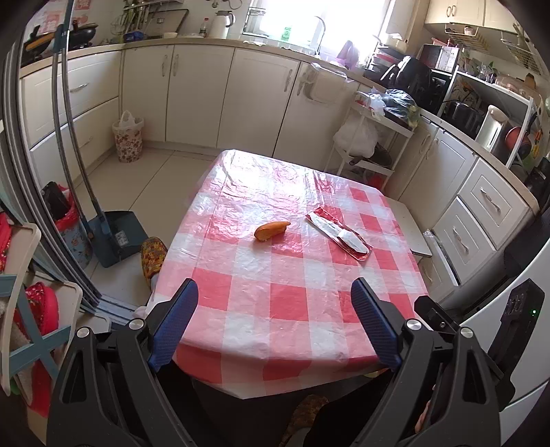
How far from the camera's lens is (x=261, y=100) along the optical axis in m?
1.063

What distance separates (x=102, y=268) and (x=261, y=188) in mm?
687

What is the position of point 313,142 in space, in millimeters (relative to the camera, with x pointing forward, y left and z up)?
(1212, -244, 490)

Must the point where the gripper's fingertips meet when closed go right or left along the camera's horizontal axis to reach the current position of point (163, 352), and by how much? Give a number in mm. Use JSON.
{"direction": "left", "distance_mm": 44}

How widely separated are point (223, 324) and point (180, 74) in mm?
1276

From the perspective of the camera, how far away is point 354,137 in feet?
3.146

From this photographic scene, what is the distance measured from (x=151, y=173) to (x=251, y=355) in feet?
3.882

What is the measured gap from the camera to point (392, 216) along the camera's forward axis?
0.525m

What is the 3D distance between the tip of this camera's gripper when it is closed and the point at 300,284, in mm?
188

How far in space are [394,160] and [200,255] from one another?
124.1 centimetres

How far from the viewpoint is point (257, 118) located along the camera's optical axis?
44.83 inches

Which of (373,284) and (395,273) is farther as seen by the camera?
(395,273)

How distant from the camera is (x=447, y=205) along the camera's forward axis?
726 millimetres

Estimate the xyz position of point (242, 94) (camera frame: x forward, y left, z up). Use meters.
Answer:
(1.031, 0.175, 0.731)

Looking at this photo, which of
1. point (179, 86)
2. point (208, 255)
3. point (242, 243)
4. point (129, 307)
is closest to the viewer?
point (208, 255)

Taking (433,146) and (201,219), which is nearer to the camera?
(201,219)

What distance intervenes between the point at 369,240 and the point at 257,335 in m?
0.317

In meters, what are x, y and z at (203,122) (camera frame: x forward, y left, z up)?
(1.138, 0.425, 0.615)

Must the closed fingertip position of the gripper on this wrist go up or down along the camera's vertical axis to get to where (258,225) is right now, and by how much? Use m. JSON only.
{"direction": "up", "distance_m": 0.032}

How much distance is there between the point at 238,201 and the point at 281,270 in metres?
0.165

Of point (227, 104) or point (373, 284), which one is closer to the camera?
point (373, 284)

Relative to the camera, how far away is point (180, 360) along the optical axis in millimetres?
194

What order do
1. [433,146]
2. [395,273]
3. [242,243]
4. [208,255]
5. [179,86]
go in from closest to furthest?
1. [208,255]
2. [242,243]
3. [395,273]
4. [433,146]
5. [179,86]

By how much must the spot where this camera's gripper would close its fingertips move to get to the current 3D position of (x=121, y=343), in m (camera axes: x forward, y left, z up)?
(-0.076, 0.057, -0.011)

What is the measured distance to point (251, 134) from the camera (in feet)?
3.970

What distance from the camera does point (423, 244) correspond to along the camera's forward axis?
0.779 metres

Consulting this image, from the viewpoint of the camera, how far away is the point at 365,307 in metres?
0.093
